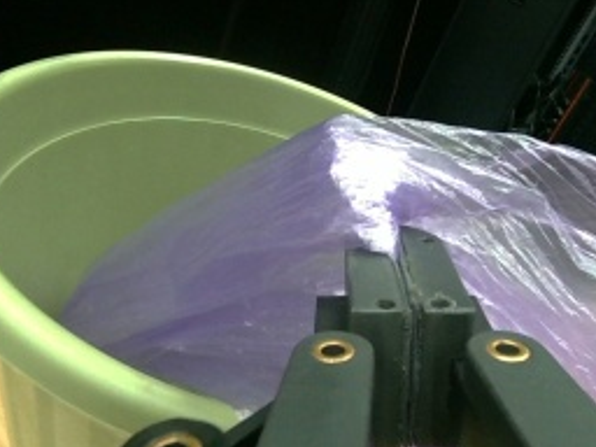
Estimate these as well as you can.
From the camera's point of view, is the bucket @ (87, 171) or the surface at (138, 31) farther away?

The more distant is the surface at (138, 31).

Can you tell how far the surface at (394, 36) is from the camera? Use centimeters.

Roughly 147.3 cm from the viewpoint.

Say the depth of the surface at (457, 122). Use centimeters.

It's 148.8 cm away.

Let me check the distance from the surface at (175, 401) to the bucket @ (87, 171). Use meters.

It comes to 0.172 m.

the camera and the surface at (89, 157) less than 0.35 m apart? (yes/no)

yes

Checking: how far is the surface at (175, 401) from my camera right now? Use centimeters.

8.9 cm from the camera.

